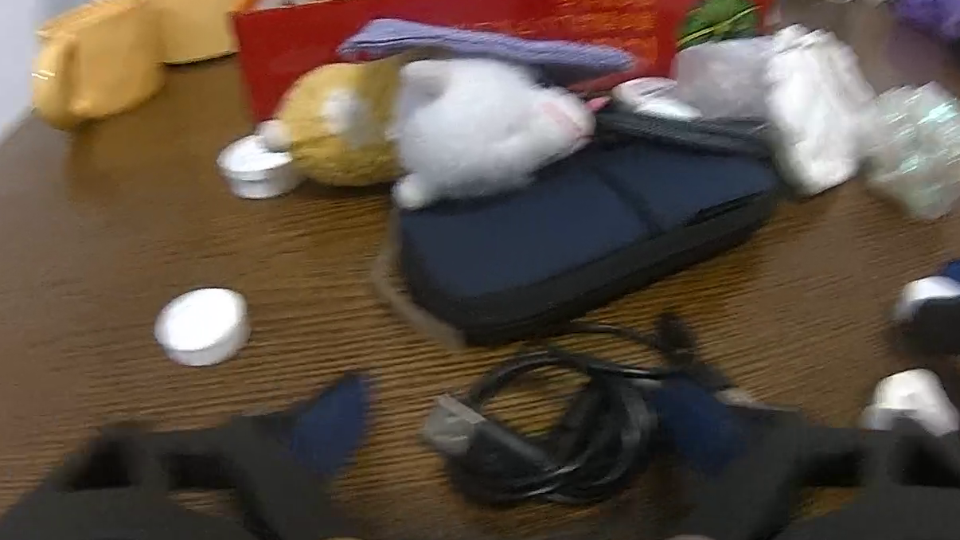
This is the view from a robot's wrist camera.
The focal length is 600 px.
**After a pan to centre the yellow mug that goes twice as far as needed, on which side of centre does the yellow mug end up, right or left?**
right

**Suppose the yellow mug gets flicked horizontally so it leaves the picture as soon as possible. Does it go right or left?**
left

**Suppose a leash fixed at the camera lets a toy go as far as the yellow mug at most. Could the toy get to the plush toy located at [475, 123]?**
yes

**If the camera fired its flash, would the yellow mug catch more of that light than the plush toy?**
no

